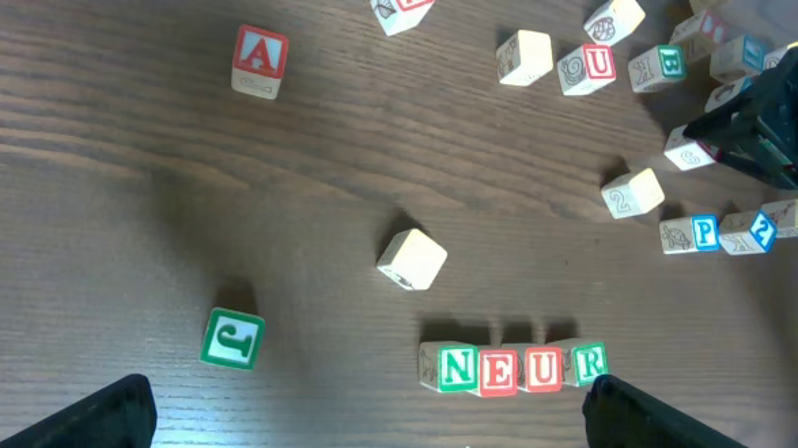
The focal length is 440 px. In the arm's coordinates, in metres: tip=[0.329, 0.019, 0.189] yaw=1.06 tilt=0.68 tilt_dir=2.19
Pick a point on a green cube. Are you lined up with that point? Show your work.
Green cube: at (234, 331)
Where the gripper would land if lowered straight down: (262, 340)
Gap right in the picture ~ -0.019 m
Gap up in the picture ~ 0.007 m
Picture right, in the arm's axes = (cos(yaw), sin(yaw)) = (cos(1.06), sin(1.06)) = (0.489, 0.872)
Picture up, in the arm's axes = (-sin(yaw), cos(yaw)) = (-0.872, 0.489)
Move = gap right * picture right + gap up * picture up = -0.019 * (0.489, 0.872) + 0.007 * (-0.872, 0.489) = (-0.015, -0.013) m
Goal = tip + move = (0.329, 0.019) + (-0.015, -0.013) = (0.314, 0.006) m
Length of the move = sqrt((-0.015)**2 + (-0.013)**2) = 0.01985 m
Lined up (within 0.02 m)? 0.01985 < 0.02, so yes
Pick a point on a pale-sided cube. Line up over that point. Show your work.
Pale-sided cube: at (524, 54)
Where the gripper would land if lowered straight down: (262, 340)
Gap right in the picture ~ 0.182 m
Gap up in the picture ~ 0.212 m
Picture right, in the arm's axes = (cos(yaw), sin(yaw)) = (cos(1.06), sin(1.06)) = (0.489, 0.872)
Picture up, in the arm's axes = (-sin(yaw), cos(yaw)) = (-0.872, 0.489)
Move = gap right * picture right + gap up * picture up = 0.182 * (0.489, 0.872) + 0.212 * (-0.872, 0.489) = (-0.096, 0.262) m
Goal = tip + move = (0.329, 0.019) + (-0.096, 0.262) = (0.233, 0.281) m
Length of the move = sqrt((-0.096)**2 + 0.262**2) = 0.279 m
Lined up before the move (within 0.02 m)? 0.279 >= 0.02, so no
